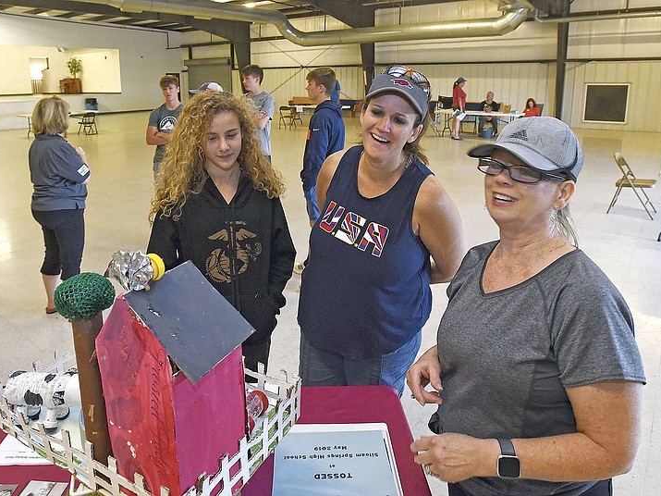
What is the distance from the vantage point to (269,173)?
1946 millimetres

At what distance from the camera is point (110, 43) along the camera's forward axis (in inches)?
874

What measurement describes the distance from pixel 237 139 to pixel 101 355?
1190mm

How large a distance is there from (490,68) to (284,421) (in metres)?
17.7

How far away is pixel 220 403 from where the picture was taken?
78 cm

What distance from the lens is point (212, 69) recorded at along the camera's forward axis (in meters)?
23.8

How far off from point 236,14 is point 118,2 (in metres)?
3.82

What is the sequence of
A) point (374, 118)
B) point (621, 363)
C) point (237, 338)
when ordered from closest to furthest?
1. point (237, 338)
2. point (621, 363)
3. point (374, 118)

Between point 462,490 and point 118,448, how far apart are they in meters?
0.80

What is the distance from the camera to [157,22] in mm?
22912

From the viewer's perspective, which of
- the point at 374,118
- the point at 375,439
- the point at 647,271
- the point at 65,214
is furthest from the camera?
the point at 647,271

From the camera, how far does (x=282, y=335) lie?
143 inches

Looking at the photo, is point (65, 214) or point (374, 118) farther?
point (65, 214)

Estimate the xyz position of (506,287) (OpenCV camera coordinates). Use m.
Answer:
(0.36, 0.08, 1.14)

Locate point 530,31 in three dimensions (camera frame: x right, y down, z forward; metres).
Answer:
(5.72, -6.21, 15.96)

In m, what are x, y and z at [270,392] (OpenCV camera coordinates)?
(-0.11, 0.27, 1.03)

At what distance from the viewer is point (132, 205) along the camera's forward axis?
7.07m

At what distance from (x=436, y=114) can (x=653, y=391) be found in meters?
12.5

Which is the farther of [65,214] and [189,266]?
[65,214]

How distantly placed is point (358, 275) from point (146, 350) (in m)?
1.04

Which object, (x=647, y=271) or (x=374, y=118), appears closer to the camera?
(x=374, y=118)

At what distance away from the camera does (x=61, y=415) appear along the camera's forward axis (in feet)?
3.10

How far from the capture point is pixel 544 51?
1597 cm
